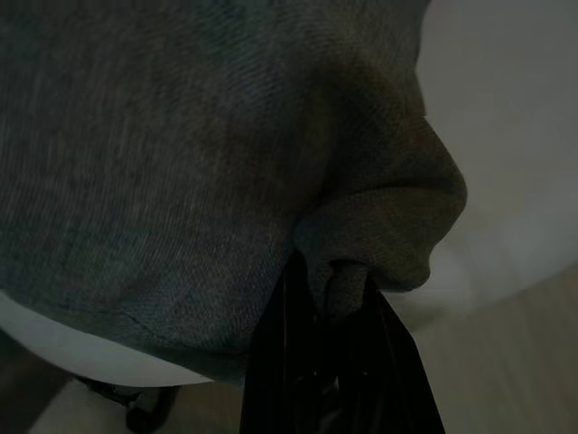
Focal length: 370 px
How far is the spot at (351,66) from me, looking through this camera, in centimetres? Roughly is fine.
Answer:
7 centimetres
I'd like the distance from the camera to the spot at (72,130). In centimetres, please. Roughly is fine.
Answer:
7 centimetres
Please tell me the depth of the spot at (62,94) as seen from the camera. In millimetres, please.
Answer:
67 millimetres
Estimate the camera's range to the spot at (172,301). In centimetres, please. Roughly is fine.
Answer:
9 centimetres
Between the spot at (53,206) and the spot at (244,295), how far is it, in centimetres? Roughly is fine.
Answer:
5 centimetres
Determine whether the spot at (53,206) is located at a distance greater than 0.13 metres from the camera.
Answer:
no
